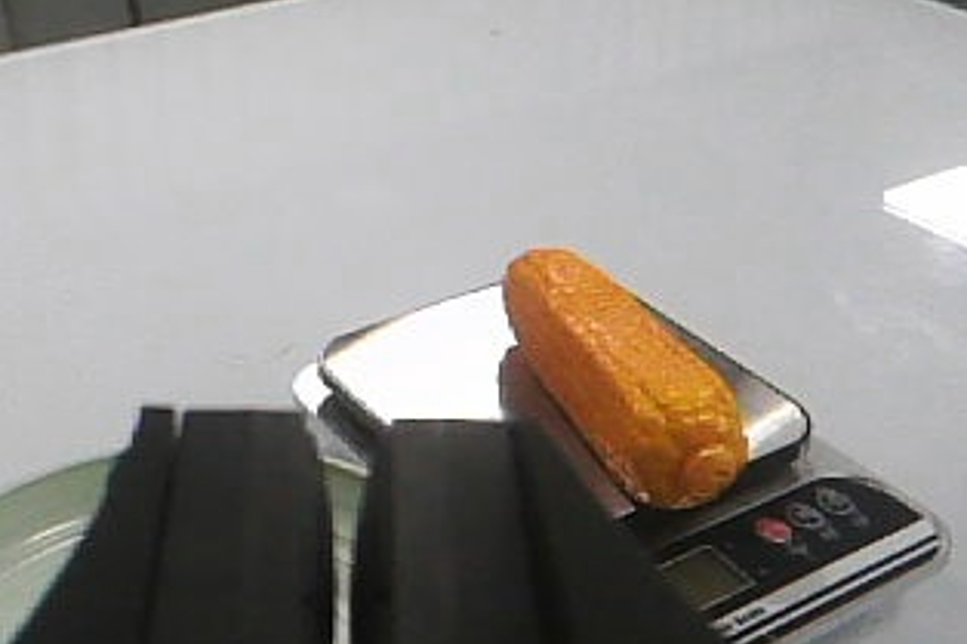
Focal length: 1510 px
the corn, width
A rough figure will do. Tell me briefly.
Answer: The width across the corn works out to 45 millimeters.
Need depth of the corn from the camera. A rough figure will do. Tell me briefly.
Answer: Looking through the camera, the corn is about 479 millimeters away.
